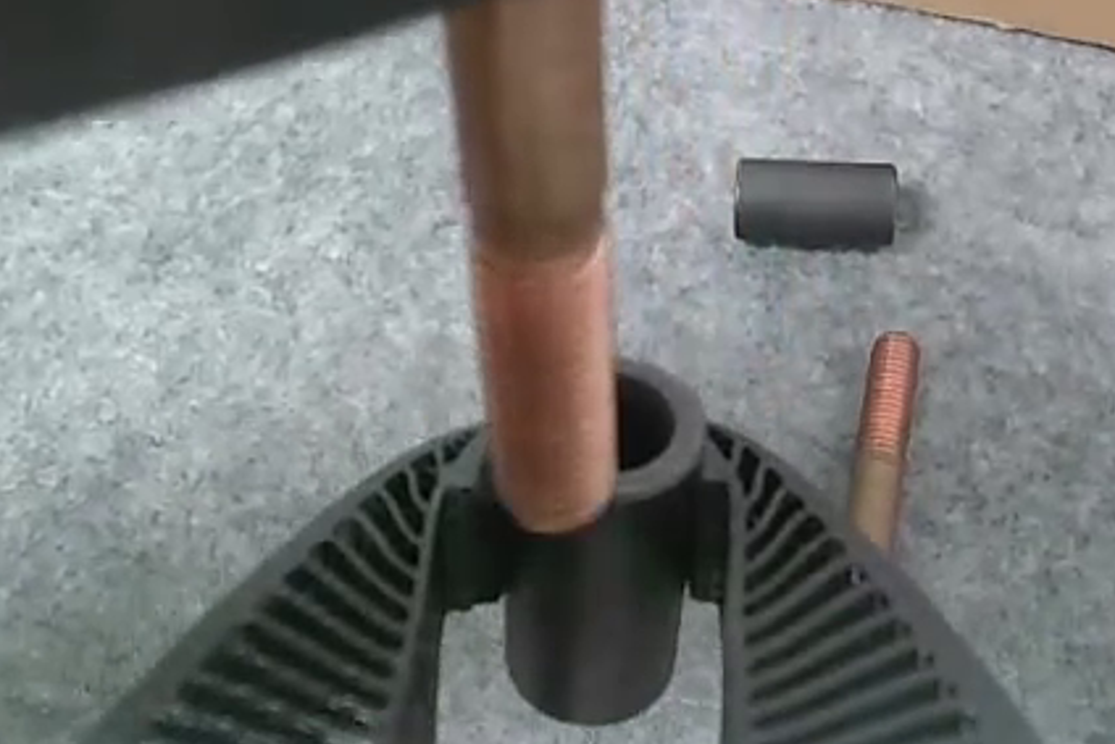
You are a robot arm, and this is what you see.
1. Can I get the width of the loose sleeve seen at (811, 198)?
1.9 cm
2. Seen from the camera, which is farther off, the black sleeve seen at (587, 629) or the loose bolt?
the loose bolt
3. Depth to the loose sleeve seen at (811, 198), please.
25.2 cm
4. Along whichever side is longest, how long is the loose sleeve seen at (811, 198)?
3.4 cm
